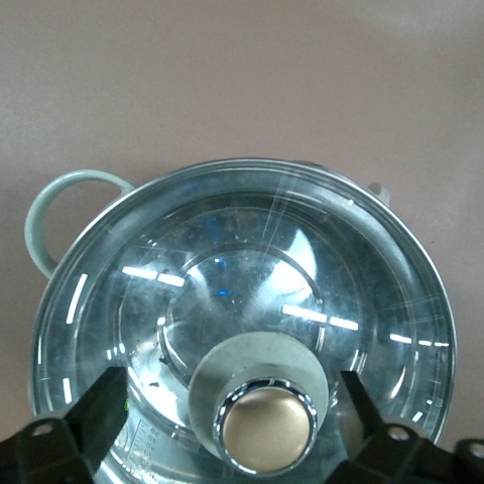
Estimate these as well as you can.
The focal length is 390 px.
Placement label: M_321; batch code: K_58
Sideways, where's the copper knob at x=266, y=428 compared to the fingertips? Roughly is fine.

right by 14 mm

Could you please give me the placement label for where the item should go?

M_321

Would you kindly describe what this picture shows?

A black two-fingered gripper is positioned around the gold-topped knob of a clear glass lid on a pot with a pale green handle, set on a plain brownish surface.

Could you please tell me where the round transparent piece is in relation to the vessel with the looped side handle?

On top of it

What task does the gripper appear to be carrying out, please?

Handling a pot lid by its knob

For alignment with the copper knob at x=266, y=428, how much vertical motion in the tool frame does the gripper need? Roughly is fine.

down by 12 mm

